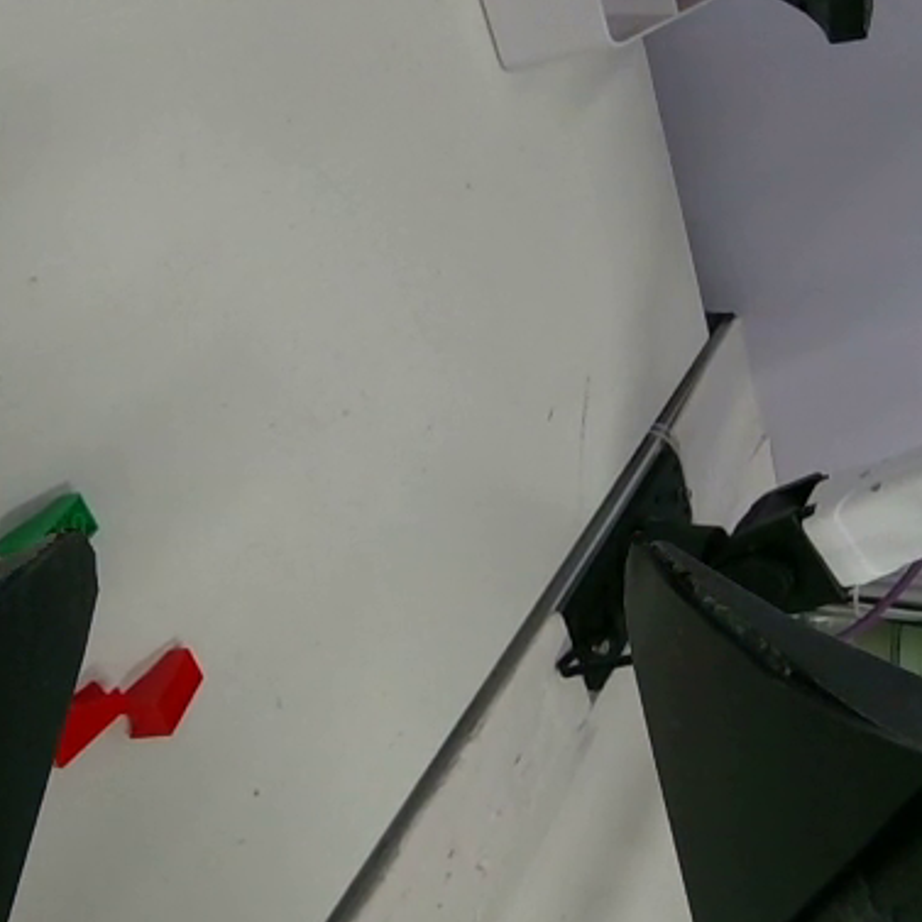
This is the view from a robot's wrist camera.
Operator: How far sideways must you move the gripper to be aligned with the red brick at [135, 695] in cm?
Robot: 9.2 cm left, more or less.
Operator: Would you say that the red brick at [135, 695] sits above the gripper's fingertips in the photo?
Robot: No.
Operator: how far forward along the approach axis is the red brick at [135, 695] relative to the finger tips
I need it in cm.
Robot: 7.1 cm forward.
